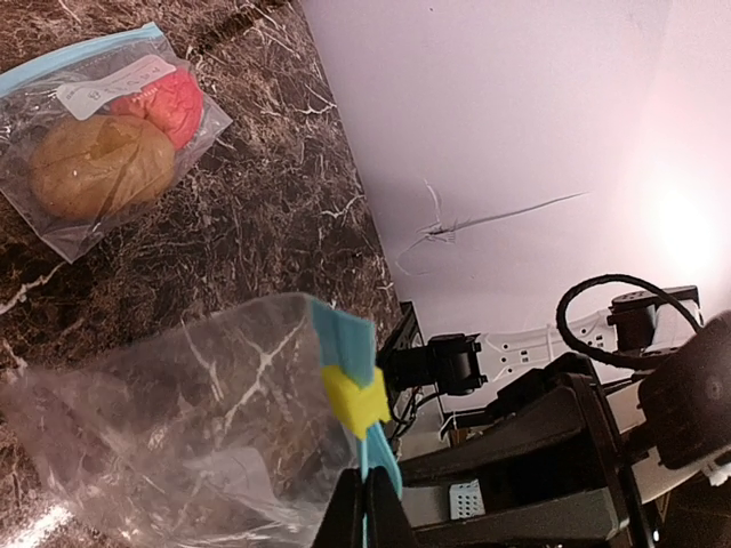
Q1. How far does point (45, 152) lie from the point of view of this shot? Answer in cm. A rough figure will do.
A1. 15 centimeters

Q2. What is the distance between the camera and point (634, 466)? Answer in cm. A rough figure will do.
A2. 12 centimeters

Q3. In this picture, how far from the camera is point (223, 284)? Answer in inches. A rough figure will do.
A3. 12 inches

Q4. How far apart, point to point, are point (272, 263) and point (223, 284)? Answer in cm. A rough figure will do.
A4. 8 centimeters

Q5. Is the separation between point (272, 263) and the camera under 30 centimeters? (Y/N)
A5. N

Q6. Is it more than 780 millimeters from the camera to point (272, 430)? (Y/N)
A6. N

